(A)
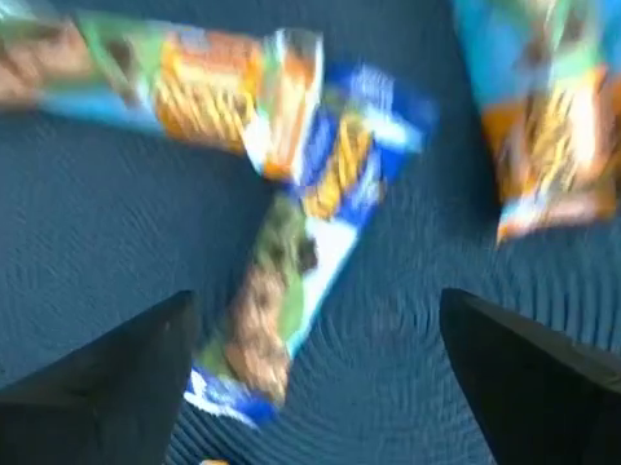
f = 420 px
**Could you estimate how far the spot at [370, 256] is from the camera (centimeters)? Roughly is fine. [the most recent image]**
15

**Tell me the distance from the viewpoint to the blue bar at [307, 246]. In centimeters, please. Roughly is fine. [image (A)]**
14

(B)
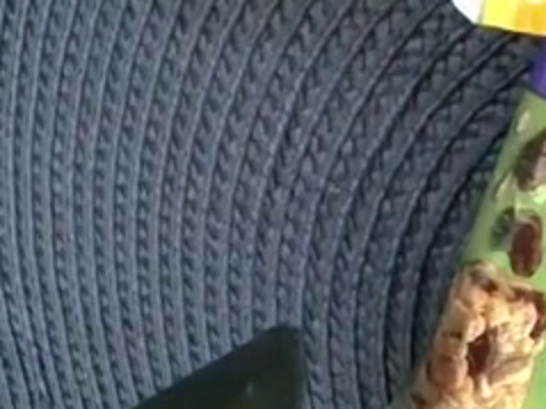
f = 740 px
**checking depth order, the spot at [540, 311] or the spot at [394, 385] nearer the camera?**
spot at [540, 311]

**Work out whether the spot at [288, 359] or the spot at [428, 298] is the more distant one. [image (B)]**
spot at [428, 298]

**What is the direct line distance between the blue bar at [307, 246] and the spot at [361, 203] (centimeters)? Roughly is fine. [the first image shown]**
2

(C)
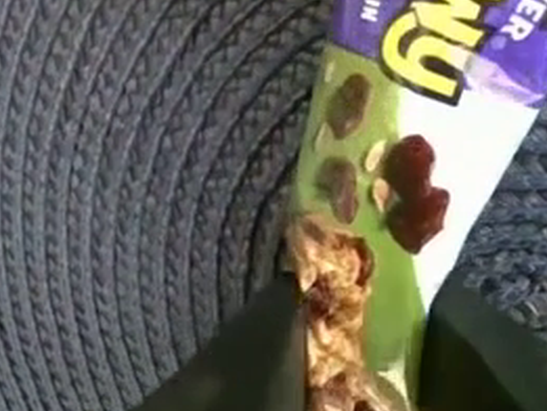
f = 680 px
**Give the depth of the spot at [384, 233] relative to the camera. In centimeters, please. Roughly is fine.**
8

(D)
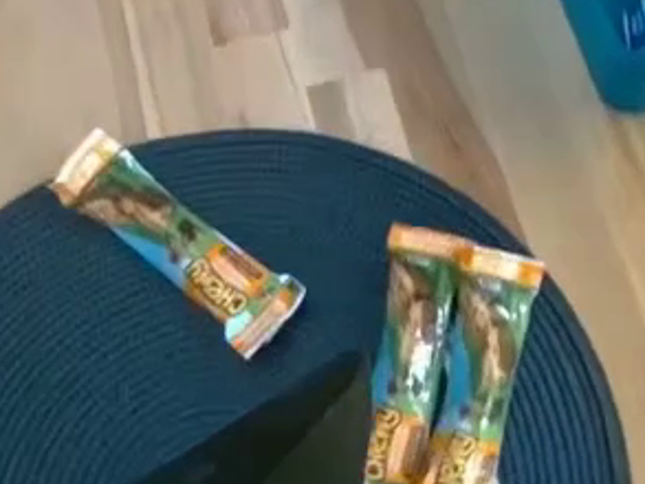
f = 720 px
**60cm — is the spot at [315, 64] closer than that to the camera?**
yes

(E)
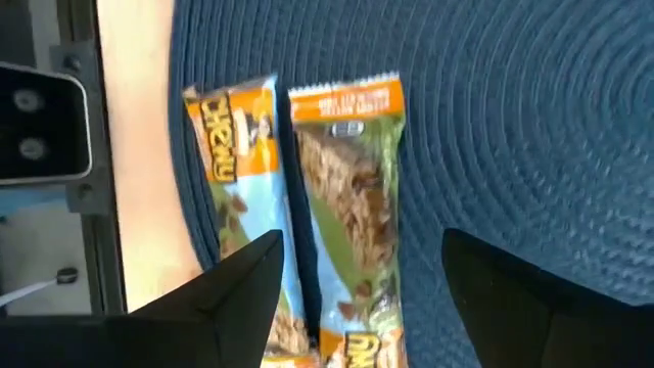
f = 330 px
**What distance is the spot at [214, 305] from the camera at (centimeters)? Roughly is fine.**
6

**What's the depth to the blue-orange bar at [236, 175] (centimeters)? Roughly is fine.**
13

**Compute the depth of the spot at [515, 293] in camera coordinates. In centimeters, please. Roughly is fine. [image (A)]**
15

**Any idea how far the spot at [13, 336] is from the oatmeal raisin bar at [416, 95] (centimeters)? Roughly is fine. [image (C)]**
10

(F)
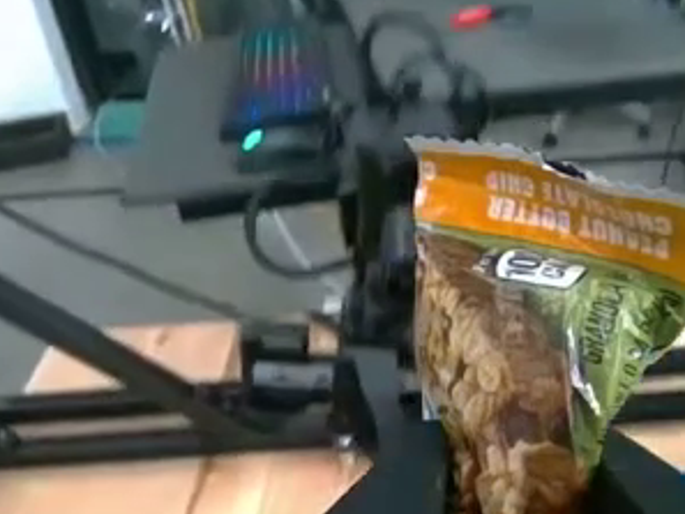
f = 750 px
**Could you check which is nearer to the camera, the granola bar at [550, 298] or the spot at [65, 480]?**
granola bar at [550, 298]

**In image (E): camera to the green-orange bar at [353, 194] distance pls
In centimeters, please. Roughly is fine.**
12

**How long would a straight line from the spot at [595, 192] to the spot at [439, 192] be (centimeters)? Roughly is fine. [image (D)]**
8

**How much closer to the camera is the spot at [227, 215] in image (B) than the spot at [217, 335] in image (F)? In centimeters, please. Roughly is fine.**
63

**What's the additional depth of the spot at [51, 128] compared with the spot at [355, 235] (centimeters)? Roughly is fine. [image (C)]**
4

